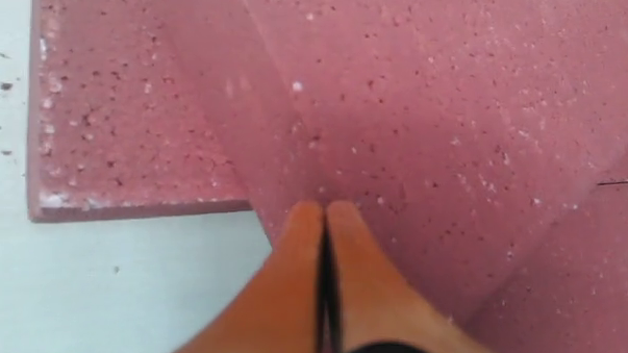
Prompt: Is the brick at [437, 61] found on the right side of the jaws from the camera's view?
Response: yes

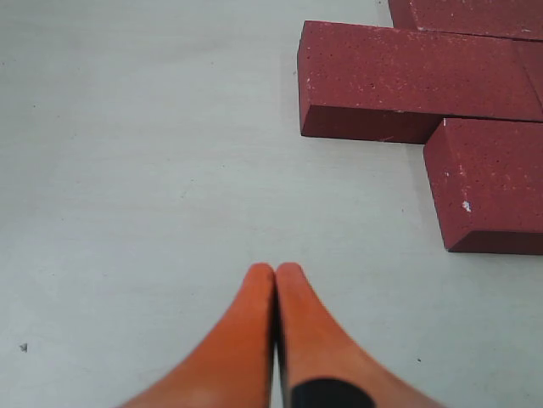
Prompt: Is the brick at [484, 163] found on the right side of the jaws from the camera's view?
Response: yes

